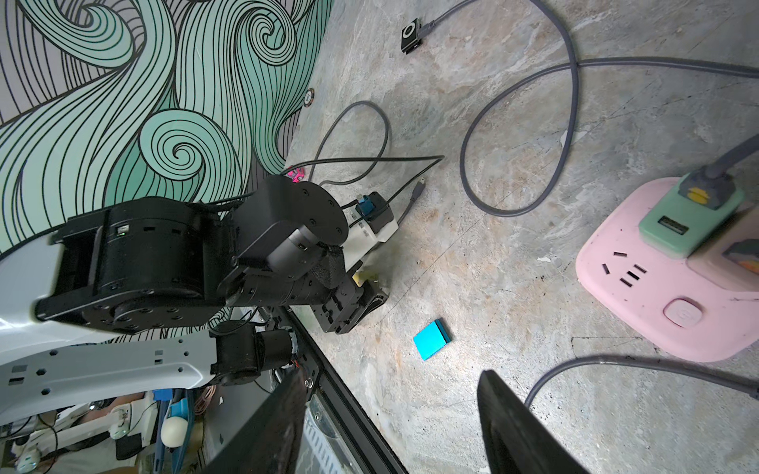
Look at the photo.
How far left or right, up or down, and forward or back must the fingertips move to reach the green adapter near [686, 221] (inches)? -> right: 6.5 in, up: 1.1 in, forward: 2.9 in
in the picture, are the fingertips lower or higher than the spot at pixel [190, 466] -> higher
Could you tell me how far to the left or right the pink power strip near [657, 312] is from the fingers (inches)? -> right: 7.3 in
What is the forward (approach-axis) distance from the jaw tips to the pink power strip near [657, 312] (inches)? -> 3.1 in
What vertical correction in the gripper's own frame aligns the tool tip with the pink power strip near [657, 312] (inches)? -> down: 1.5 in
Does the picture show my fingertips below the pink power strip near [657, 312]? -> yes
